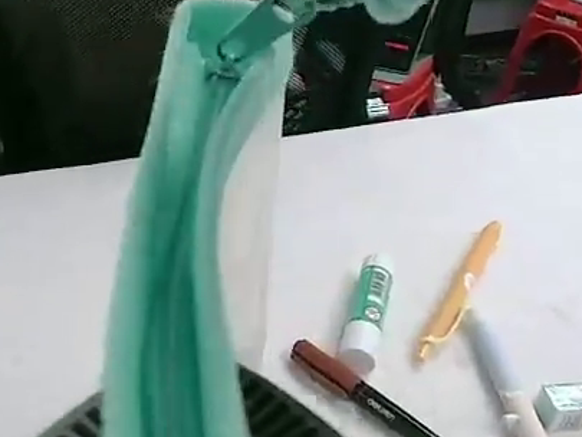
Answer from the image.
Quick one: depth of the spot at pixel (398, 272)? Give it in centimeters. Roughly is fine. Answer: 41 cm
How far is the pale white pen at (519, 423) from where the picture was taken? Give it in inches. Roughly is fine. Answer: 12 in
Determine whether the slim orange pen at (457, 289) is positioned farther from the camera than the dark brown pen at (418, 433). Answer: yep
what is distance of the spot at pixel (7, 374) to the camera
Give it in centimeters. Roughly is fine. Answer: 33 cm
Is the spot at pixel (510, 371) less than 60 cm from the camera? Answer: yep
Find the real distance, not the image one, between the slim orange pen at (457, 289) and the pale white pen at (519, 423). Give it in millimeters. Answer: 92 mm
